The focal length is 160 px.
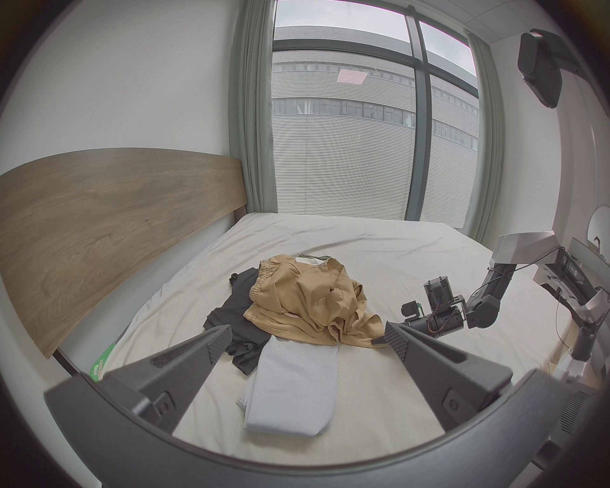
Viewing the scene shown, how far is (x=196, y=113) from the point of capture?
2.201ft

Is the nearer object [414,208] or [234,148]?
[234,148]

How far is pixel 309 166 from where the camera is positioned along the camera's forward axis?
4.555 feet

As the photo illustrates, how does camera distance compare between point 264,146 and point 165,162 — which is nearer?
point 165,162

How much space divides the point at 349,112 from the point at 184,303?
1.751 metres

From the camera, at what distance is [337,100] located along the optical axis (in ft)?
3.826

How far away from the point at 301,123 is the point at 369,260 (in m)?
1.308

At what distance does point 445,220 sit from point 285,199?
5.663ft

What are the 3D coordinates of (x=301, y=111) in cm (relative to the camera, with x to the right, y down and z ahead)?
(-3.8, -117.8, 121.2)

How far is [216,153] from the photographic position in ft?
3.231

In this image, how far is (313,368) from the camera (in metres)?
0.276

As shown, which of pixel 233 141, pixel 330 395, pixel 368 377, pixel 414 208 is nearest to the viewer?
pixel 330 395

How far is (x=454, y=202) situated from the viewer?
137.8cm

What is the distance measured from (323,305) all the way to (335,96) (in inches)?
66.14

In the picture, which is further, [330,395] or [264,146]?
[264,146]

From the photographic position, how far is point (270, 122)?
109.6 centimetres

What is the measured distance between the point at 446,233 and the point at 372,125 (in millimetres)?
1147

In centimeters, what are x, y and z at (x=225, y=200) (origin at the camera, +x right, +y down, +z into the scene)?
(-53.2, -29.2, 100.8)

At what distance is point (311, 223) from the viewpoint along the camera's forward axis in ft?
3.833

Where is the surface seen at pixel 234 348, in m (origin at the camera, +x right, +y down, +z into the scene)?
(-0.150, 0.219, 0.295)

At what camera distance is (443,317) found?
0.790 ft

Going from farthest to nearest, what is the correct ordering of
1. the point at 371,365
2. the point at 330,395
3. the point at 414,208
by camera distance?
the point at 414,208, the point at 371,365, the point at 330,395

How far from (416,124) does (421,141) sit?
200mm
